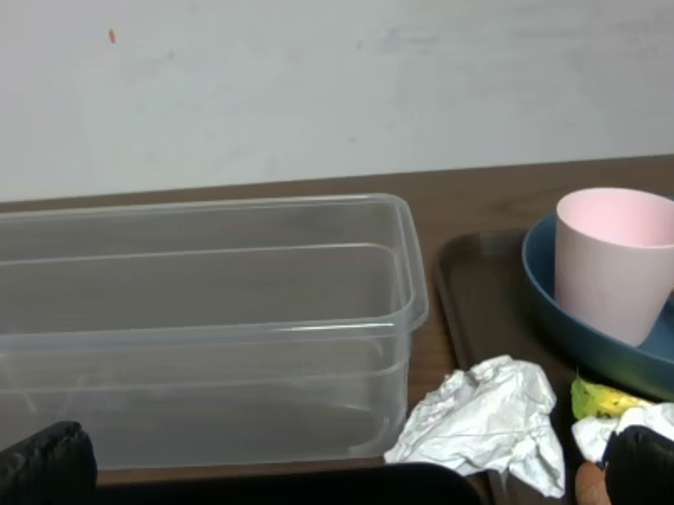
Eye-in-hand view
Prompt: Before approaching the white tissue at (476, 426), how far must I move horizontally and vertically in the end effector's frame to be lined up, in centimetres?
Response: right 6.0 cm; down 10.9 cm

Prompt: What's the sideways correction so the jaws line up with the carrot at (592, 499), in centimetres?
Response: right 10.6 cm

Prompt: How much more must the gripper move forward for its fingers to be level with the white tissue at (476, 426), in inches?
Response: 4.9 in

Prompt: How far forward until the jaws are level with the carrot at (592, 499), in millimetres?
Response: 95 mm

